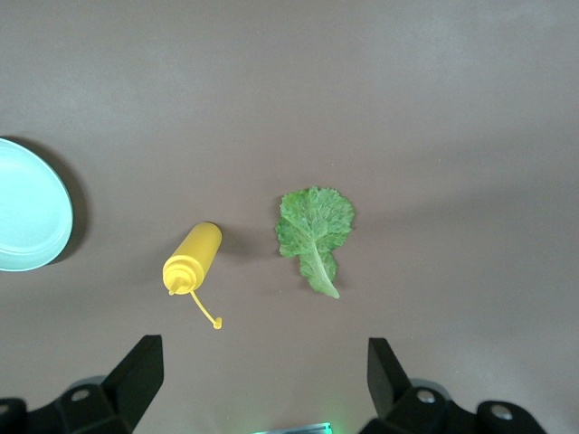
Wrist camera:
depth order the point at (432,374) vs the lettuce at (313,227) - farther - The point at (432,374)
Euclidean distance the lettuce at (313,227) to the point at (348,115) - 16.6 centimetres
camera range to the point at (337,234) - 52.7 centimetres
